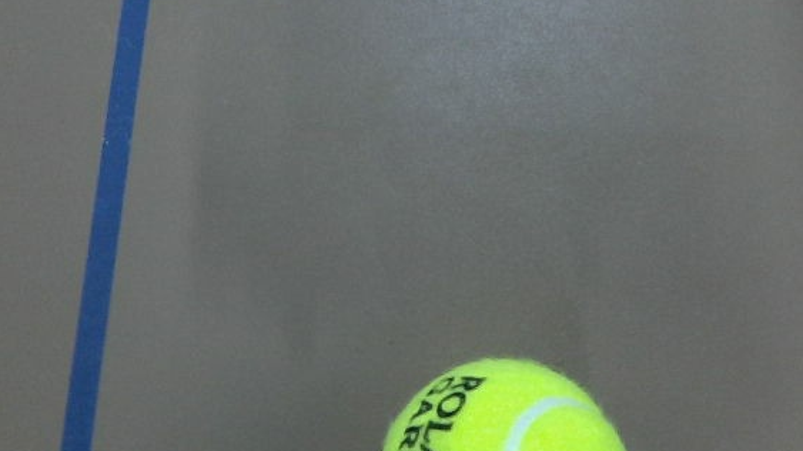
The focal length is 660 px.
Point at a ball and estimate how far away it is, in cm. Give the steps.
Position in the image: (501, 431)
Edge pixels: (388, 432), (616, 432)
Span in pixels = 616 - 388 = 228 px
Actual span ≈ 5.8 cm
Depth = focal length · actual span / span in pixels = 660 · 5.8 / 228 = 16.8 cm
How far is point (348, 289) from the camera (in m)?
0.224
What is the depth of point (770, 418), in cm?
21.4
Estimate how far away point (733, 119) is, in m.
0.230
